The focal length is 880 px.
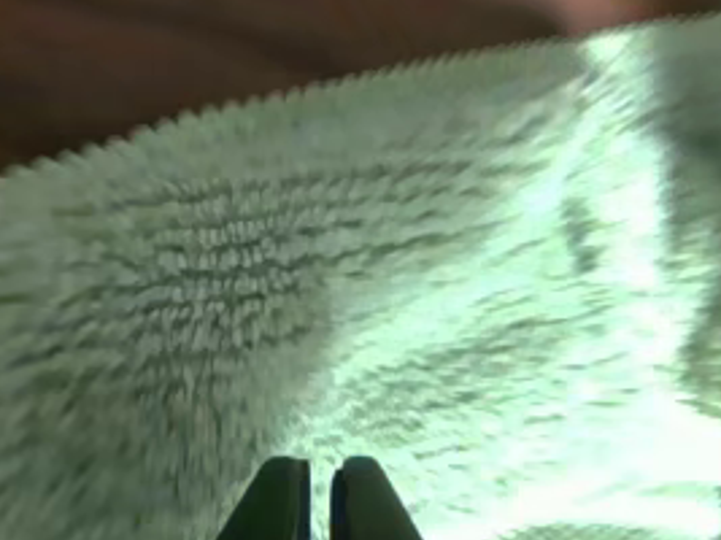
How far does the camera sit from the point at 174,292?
4.32 inches

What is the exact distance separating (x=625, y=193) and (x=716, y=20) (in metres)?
0.04

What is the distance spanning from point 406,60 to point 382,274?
34 millimetres

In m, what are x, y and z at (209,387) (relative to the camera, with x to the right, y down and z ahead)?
(-0.020, 0.015, 0.114)

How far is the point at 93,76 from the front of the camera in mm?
108

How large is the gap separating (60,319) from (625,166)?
0.282 ft

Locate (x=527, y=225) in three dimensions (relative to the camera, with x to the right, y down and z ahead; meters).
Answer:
(0.024, -0.007, 0.131)

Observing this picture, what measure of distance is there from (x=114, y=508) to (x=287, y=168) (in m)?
0.05

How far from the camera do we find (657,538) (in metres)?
0.16

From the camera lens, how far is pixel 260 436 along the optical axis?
0.388 ft

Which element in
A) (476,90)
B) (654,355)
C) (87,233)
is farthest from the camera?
(654,355)

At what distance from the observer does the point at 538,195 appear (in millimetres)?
130

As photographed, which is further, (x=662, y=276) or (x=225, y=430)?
(x=662, y=276)

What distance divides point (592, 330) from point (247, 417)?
0.06m

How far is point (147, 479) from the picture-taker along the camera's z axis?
11.3cm

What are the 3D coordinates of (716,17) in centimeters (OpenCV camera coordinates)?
(6.3, -4.5, 15.5)

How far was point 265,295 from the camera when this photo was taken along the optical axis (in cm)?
11.5

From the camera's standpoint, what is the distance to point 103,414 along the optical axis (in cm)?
10.9

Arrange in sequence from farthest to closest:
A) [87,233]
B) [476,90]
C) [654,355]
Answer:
[654,355], [476,90], [87,233]

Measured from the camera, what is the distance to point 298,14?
12.1 cm

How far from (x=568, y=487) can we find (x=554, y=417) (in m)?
0.01

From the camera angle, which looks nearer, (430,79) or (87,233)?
(87,233)
